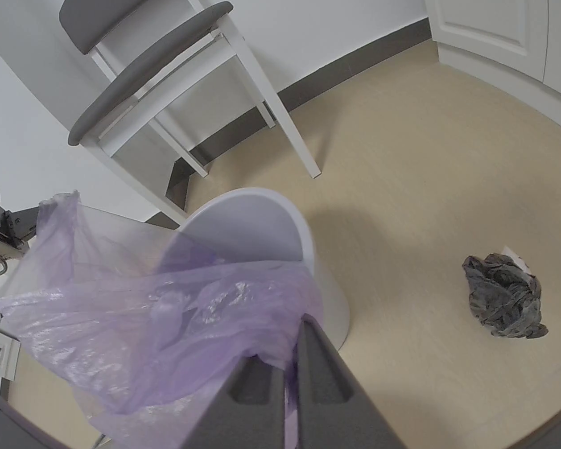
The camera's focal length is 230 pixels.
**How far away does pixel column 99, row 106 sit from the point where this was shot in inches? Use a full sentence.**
The image puts pixel column 99, row 106 at a depth of 11.6 inches.

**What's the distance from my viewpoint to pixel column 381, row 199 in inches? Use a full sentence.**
Pixel column 381, row 199 lies at roughly 17.8 inches from the camera.

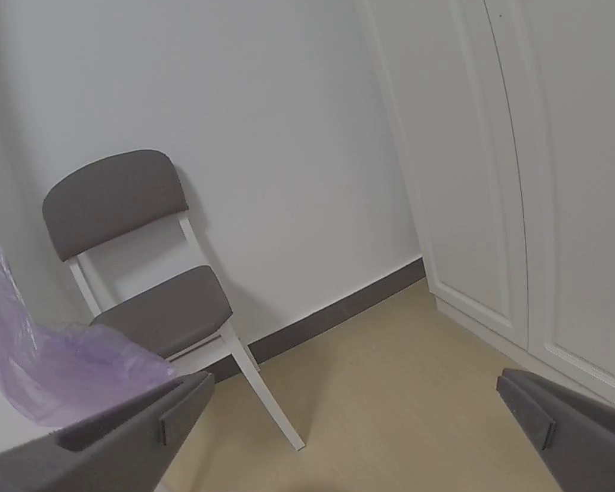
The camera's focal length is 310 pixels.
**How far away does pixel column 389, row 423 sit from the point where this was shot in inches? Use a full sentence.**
The image puts pixel column 389, row 423 at a depth of 27.0 inches.

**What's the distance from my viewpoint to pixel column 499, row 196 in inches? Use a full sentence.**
Pixel column 499, row 196 lies at roughly 20.2 inches from the camera.

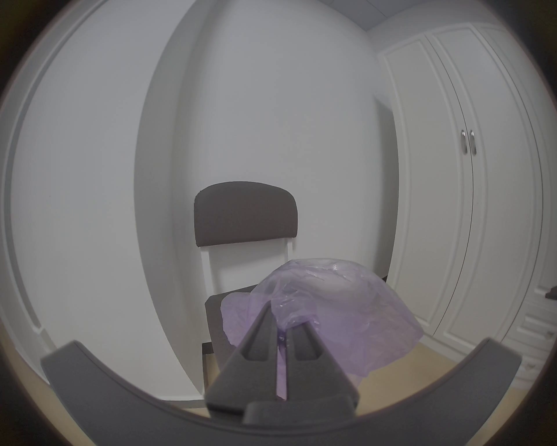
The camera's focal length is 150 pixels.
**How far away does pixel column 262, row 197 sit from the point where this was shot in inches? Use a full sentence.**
The image puts pixel column 262, row 197 at a depth of 20.6 inches.

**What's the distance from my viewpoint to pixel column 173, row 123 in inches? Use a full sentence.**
Pixel column 173, row 123 lies at roughly 15.4 inches from the camera.

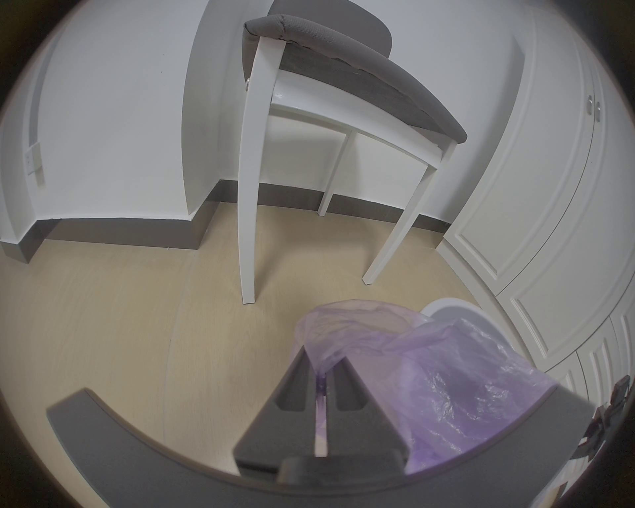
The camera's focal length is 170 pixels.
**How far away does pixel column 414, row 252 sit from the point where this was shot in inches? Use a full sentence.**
The image puts pixel column 414, row 252 at a depth of 28.7 inches.

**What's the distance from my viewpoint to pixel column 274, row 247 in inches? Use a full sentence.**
Pixel column 274, row 247 lies at roughly 19.6 inches from the camera.

